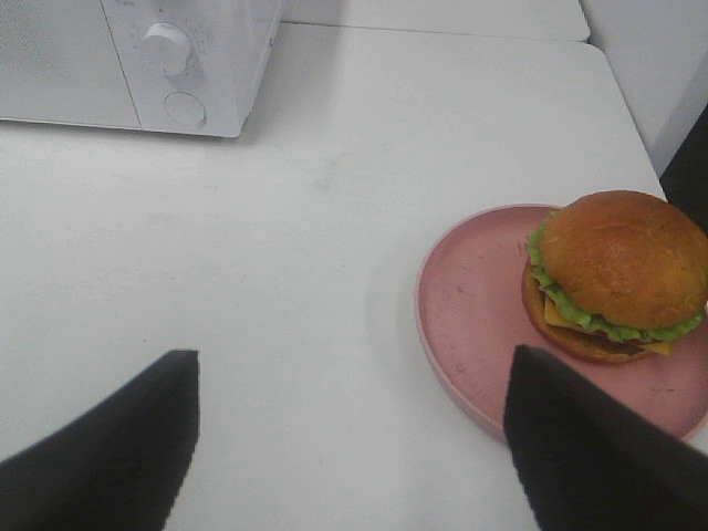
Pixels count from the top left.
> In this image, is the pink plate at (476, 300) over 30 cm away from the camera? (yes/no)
yes
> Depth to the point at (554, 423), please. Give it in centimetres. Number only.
9.7
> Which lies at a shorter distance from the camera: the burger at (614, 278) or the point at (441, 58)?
burger at (614, 278)
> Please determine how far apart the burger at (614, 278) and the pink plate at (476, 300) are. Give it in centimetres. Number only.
10.7
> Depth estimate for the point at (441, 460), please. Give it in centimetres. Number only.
34.8
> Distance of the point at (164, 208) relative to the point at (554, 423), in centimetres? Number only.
43.1
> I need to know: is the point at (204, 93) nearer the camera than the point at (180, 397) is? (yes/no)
no
